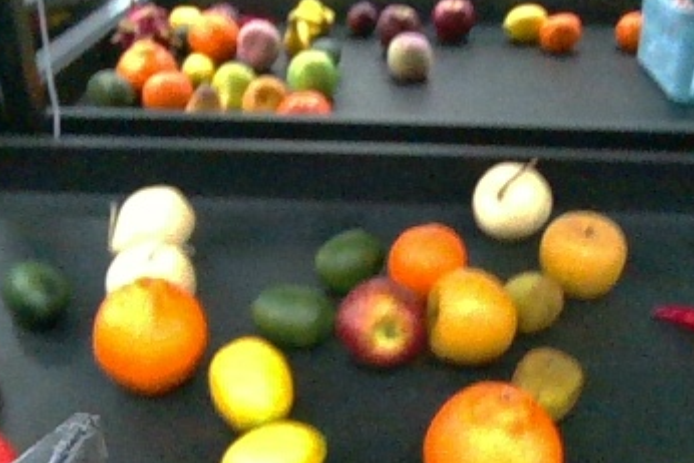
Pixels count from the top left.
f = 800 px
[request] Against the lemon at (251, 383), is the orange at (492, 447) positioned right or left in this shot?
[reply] right
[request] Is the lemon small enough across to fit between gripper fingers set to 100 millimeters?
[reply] yes
